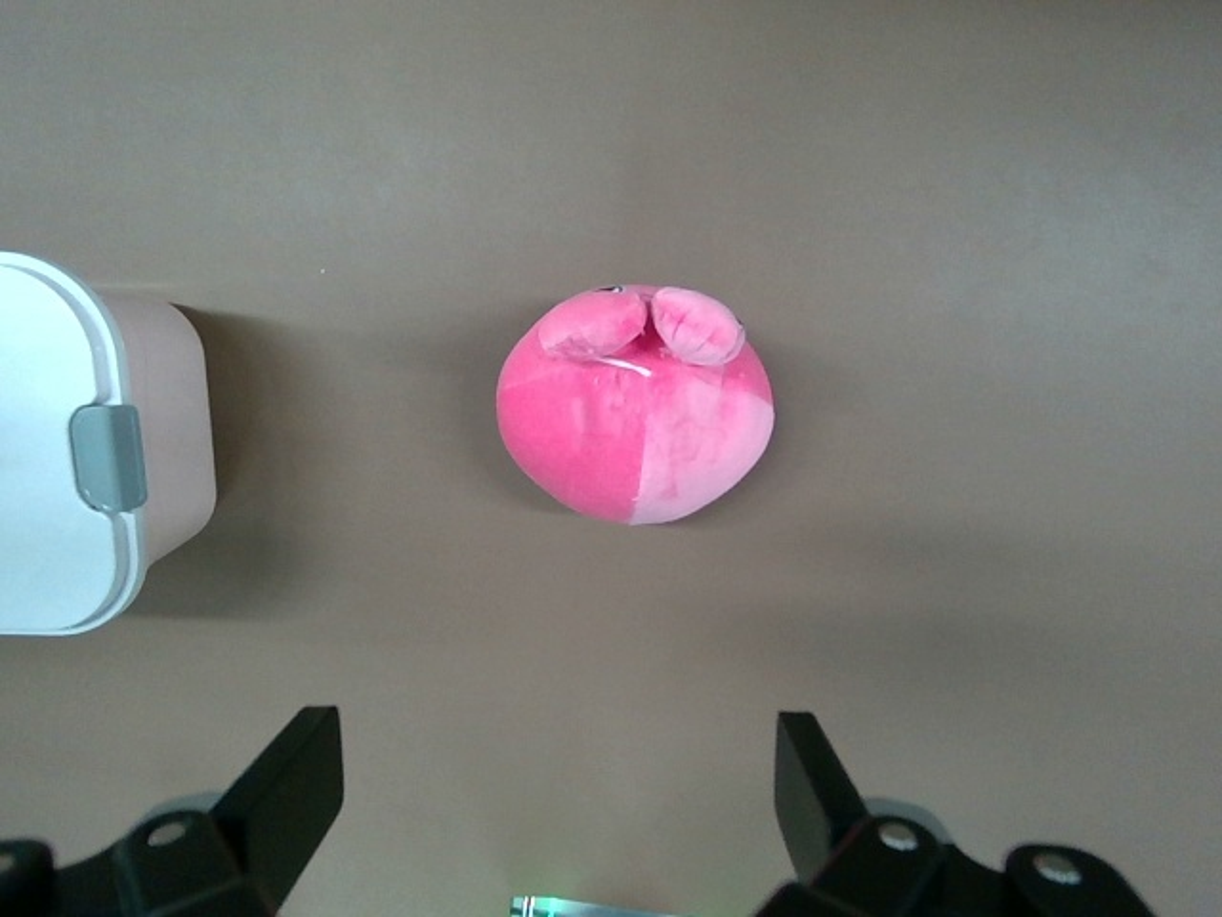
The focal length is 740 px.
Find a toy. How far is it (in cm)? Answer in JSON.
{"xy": [634, 404], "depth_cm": 44.1}
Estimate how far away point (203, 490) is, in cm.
56.4
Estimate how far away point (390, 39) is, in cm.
53.1
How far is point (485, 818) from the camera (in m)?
0.66
